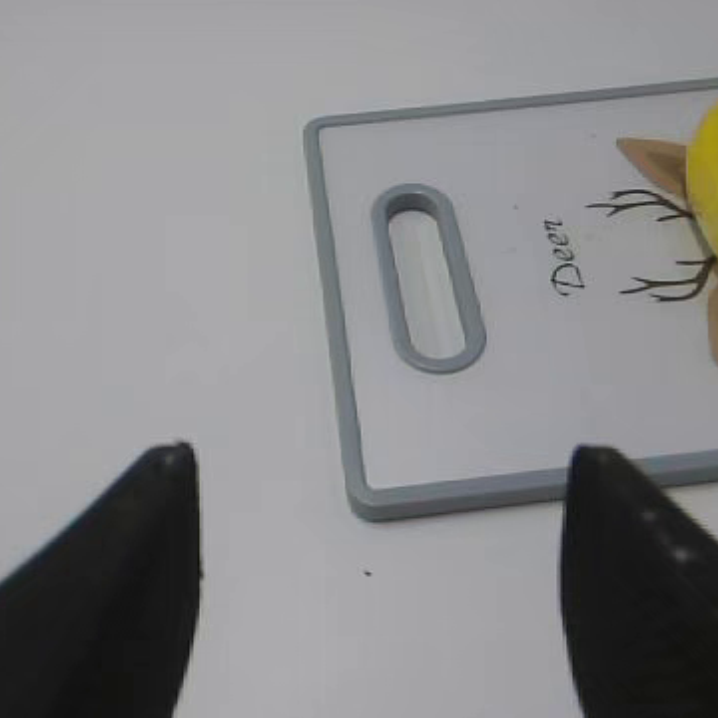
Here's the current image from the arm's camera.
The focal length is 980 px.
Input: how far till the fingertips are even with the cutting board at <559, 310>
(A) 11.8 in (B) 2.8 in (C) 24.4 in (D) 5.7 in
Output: A
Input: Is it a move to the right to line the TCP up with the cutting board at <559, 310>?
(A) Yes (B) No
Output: A
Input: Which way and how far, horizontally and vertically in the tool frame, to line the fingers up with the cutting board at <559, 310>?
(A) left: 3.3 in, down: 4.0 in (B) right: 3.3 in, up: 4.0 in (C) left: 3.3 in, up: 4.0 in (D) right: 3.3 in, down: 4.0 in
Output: D
